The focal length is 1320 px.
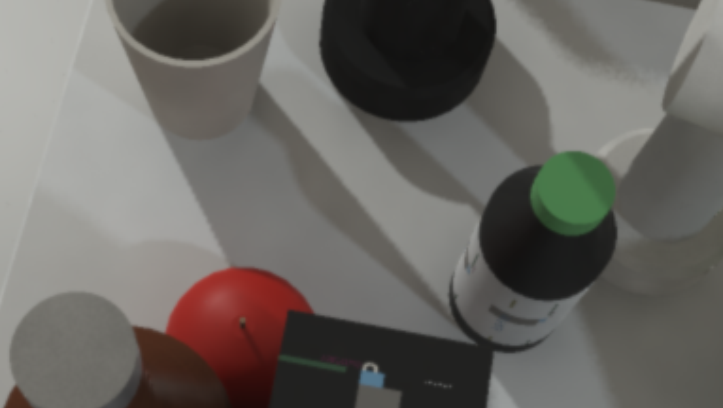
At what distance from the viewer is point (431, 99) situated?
25.41 inches

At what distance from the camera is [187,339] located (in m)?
0.565

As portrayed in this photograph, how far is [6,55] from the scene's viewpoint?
143.4 cm

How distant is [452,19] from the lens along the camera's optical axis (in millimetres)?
615

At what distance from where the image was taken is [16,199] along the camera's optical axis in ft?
4.518

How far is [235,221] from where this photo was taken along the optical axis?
25.43 inches

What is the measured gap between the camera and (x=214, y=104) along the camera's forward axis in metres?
0.609

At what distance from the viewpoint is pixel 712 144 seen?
525mm

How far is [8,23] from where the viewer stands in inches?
56.98

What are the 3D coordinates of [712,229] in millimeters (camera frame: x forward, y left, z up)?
(627, -165, -12)
